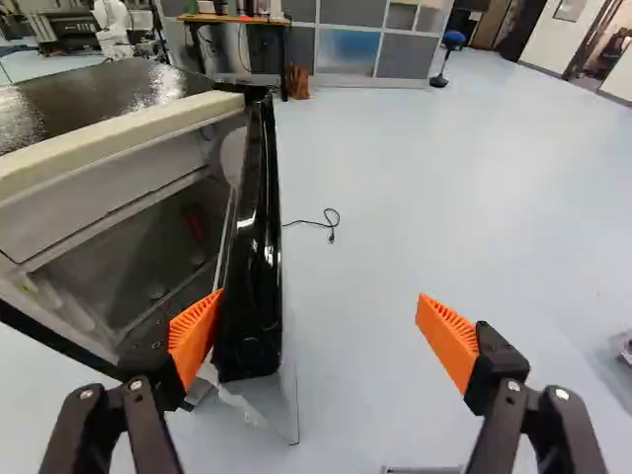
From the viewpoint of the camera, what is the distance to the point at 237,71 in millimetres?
2979

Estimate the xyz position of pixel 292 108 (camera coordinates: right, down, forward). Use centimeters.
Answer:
(-37.0, -159.6, 268.7)

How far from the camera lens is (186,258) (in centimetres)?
70.1

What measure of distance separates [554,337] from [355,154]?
5.670ft

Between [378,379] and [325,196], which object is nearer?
[378,379]

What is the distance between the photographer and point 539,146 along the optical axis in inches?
95.93

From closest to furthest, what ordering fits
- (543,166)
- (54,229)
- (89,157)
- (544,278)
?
(89,157)
(54,229)
(544,278)
(543,166)

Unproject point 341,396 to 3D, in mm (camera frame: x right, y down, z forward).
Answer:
(54, 501, 790)

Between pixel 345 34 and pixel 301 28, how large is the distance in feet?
1.836

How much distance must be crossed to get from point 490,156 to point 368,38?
2.289 meters

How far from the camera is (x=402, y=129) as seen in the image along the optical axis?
8.107 feet

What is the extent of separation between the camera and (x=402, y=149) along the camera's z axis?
84.61 inches

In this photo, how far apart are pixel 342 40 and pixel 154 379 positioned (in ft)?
13.049

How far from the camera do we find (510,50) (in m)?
6.010

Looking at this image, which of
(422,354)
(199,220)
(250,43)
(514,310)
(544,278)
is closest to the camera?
(199,220)

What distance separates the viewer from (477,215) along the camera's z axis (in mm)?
1556

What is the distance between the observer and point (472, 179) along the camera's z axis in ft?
6.174

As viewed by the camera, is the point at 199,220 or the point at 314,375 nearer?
the point at 199,220

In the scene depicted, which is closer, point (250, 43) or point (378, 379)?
point (378, 379)

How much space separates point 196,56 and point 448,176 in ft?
10.277

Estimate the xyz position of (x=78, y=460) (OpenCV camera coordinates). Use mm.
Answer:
(-83, 72, 74)

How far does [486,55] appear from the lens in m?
6.345

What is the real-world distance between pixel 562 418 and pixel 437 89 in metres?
4.742
